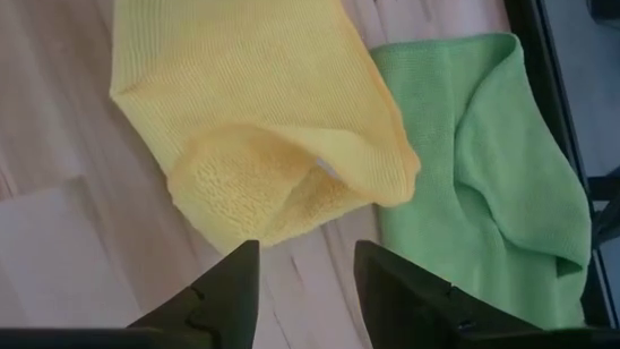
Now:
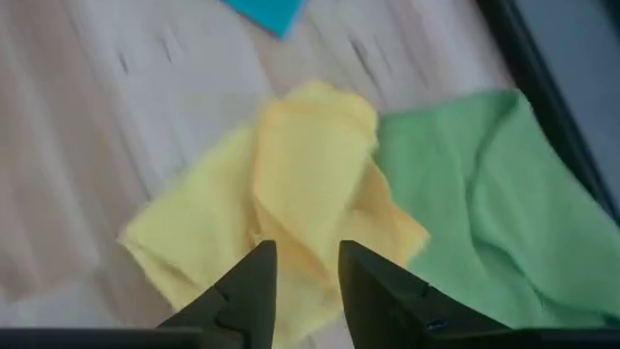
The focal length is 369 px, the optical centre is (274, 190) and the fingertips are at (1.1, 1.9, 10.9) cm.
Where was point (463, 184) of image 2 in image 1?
[453, 125]
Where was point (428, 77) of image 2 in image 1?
[431, 10]
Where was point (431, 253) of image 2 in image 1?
[416, 189]
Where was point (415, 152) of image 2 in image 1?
[412, 86]
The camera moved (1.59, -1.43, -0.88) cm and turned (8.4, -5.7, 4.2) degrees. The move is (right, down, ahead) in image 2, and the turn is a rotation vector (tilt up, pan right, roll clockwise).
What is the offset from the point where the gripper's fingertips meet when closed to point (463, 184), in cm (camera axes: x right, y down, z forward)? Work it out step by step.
Match in image 1: (453, 125)
Lens distortion: small
Without the rotation = (453, 125) rotated by (-8.4, 5.7, -4.2) degrees = (493, 163)
Parallax in x = 493 - 463 = 30 px
Pixels from centre = 493 - 274 = 219 px
Depth = (focal length · move right - pixels from centre · move ahead) / parallax = (369 · 1.59 - 219 · (-0.88)) / 30 = (586.71 - (-192.72)) / 30 = 779.43 / 30 = 26.0 cm
Right of the camera ≈ 13.5 cm
Down from the camera ≈ -0.5 cm
Offset = (right, down, depth) - fingertips = (13.5, -0.5, 26.0) - (1.1, 1.9, 10.9) = (12.4, -2.4, 15.1) cm
Would the fingertips close on that exact spot? no
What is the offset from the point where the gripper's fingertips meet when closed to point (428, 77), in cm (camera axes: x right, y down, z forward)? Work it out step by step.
Match in image 1: (431, 10)
Lens distortion: small
Without the rotation = (431, 10) rotated by (-8.4, 5.7, -4.2) degrees = (453, 55)
Parallax in x = 453 - 428 = 25 px
Pixels from centre = 453 - 274 = 179 px
Depth = (focal length · move right - pixels from centre · move ahead) / parallax = (369 · 1.59 - 179 · (-0.88)) / 25 = (586.71 - (-157.52)) / 25 = 744.23 / 25 = 29.8 cm
Right of the camera ≈ 12.6 cm
Down from the camera ≈ -9.2 cm
Offset = (right, down, depth) - fingertips = (12.6, -9.2, 29.8) - (1.1, 1.9, 10.9) = (11.5, -11.1, 18.9) cm
Would the fingertips close on that exact spot? no
